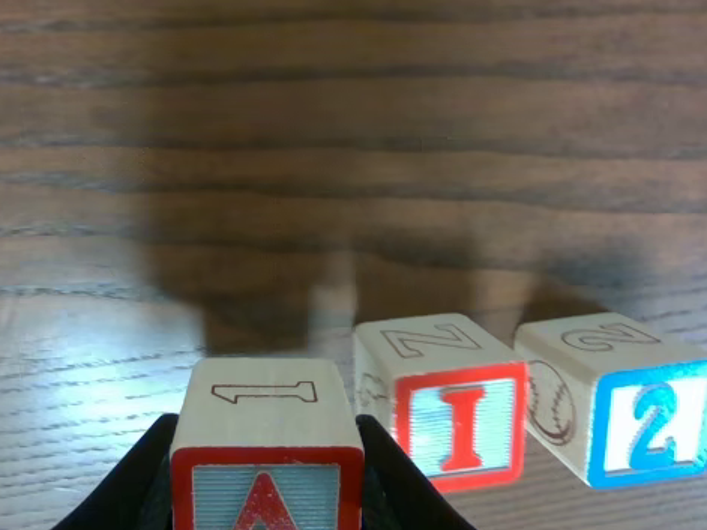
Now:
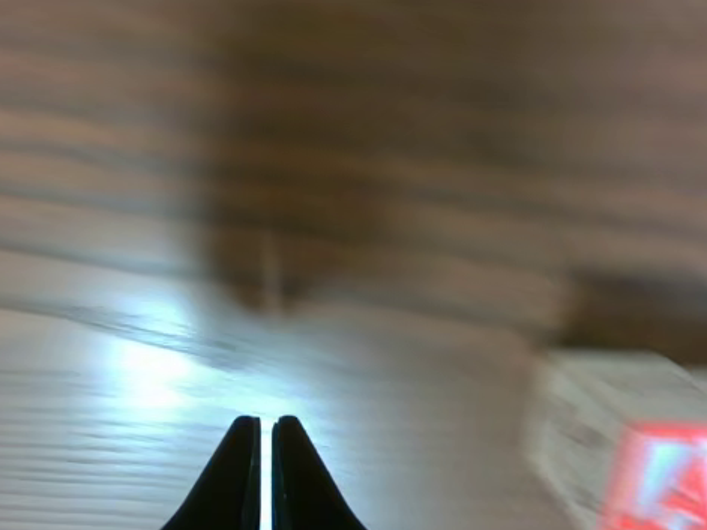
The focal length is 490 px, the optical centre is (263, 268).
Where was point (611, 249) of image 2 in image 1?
[263, 215]
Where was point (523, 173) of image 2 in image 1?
[159, 152]
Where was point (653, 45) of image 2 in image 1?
[246, 23]
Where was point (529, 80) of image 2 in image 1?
[141, 64]
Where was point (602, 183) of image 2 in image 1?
[237, 154]
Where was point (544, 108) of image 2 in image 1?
[162, 90]
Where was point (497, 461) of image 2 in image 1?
hidden
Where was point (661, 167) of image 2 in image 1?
[286, 133]
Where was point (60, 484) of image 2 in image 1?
out of view
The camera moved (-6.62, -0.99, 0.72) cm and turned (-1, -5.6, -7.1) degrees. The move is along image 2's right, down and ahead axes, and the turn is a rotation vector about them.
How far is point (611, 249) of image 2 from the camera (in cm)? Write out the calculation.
Match in image 1: (263, 215)
Lens distortion: small
Corrected for the turn = (263, 215) rotated by (1, 5.6, 7.1) degrees = (318, 209)
Parallax in x = 318 - 611 = -293 px
Pixels from centre = 318 - 263 = 55 px
Depth = (focal length * move right - pixels from centre * move ahead) / parallax = (490 * (-6.62) - 55 * 0.72) / (-293) = (-3243.8 - 39.6) / (-293) = -3283.4 / (-293) = 11.2 cm
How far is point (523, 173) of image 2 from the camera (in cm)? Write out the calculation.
Match in image 1: (159, 152)
Lens distortion: small
Corrected for the turn = (159, 152) rotated by (1, 5.6, 7.1) degrees = (223, 136)
Parallax in x = 223 - 523 = -300 px
Pixels from centre = 223 - 263 = -40 px
Depth = (focal length * move right - pixels from centre * move ahead) / parallax = (490 * (-6.62) - (-40) * 0.72) / (-300) = (-3243.8 - (-28.8)) / (-300) = -3215 / (-300) = 10.7 cm
